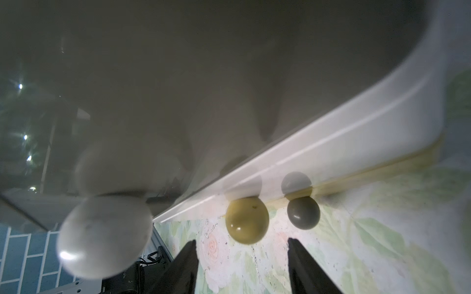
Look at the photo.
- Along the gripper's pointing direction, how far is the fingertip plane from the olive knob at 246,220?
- 1.4 centimetres
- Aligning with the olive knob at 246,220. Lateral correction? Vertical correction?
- right: 0.5 centimetres and up: 0.4 centimetres
